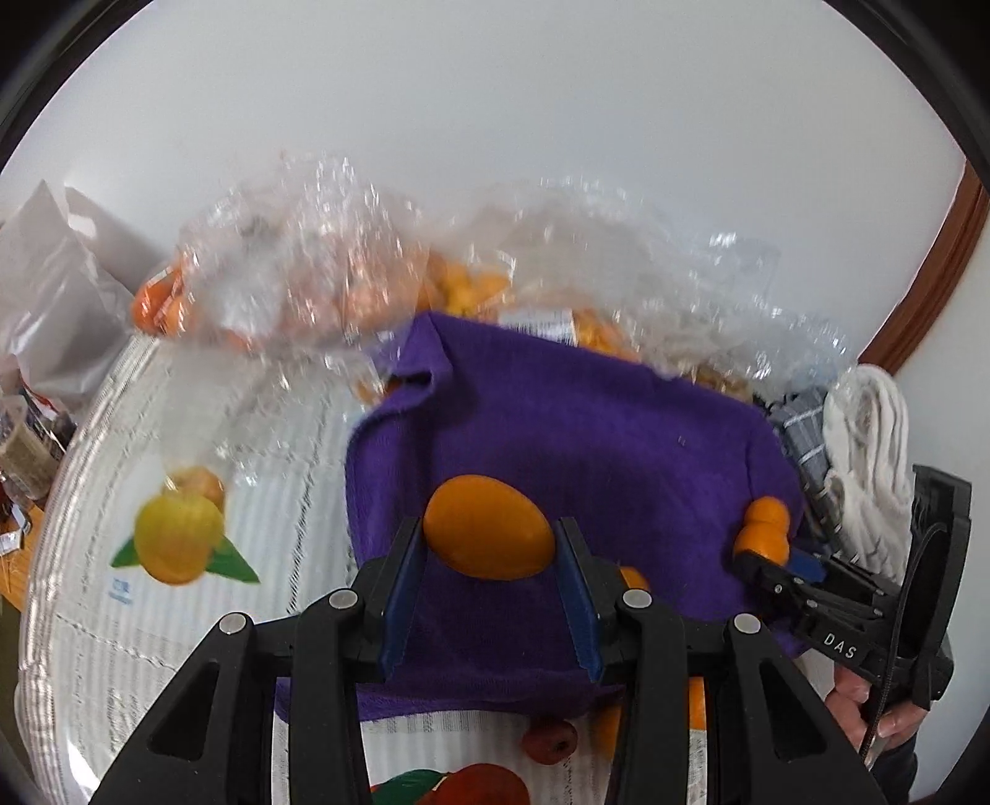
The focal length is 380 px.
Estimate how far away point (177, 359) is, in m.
0.19
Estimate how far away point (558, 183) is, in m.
0.25
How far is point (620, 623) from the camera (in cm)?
7.1
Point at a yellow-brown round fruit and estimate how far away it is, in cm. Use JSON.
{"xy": [177, 529], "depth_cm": 13.6}
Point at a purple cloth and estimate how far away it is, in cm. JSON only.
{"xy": [658, 465], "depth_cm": 25.7}
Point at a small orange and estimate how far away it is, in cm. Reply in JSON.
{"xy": [761, 537], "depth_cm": 19.9}
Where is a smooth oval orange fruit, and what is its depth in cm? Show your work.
Pixel: (482, 526)
Endpoints: (475, 577), (506, 484)
Apparent span = √((506 - 475)² + (577 - 484)²) = 98 px
Actual span ≈ 3.0 cm
Distance = focal length · actual span / apparent span = 380 · 3.0 / 98 = 11.6 cm
